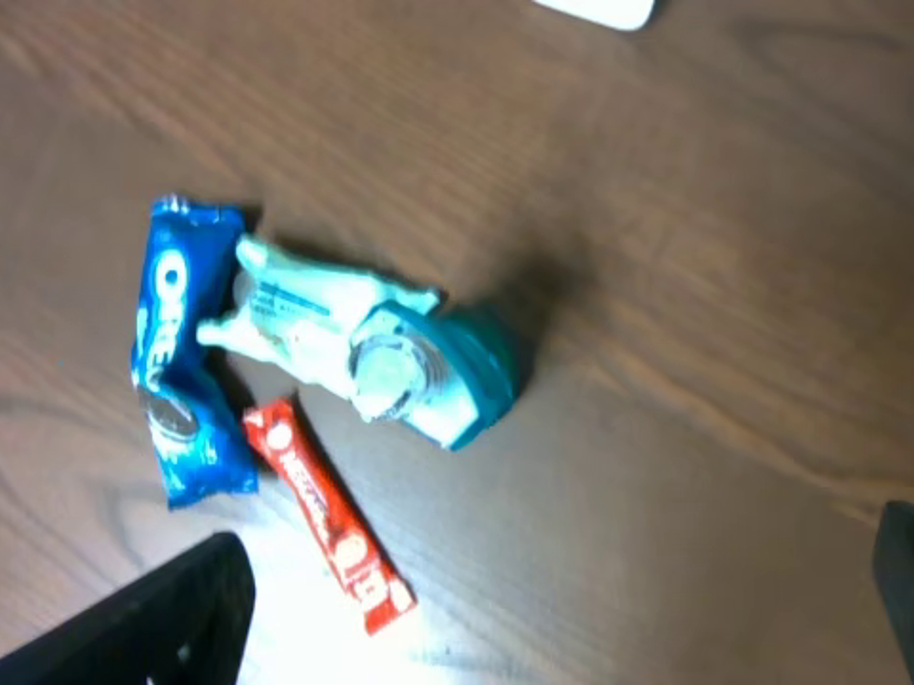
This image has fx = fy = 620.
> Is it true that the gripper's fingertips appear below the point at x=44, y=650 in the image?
No.
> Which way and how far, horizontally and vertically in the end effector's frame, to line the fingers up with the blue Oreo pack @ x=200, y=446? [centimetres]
Go 20.7 cm to the left and 13.9 cm down.
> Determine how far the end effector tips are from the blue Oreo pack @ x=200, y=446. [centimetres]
I'd put it at 34.2 cm.
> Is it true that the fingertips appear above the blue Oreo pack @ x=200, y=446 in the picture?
No.
